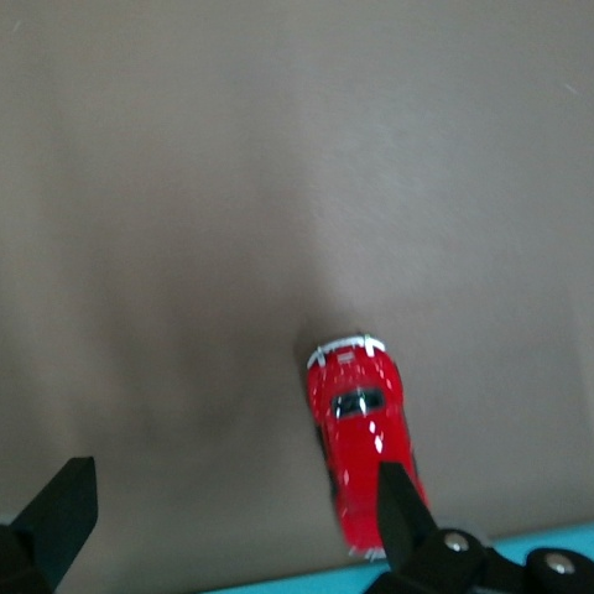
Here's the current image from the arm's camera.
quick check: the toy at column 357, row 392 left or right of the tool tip right
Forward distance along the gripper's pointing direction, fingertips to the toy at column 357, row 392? about 2.2 inches
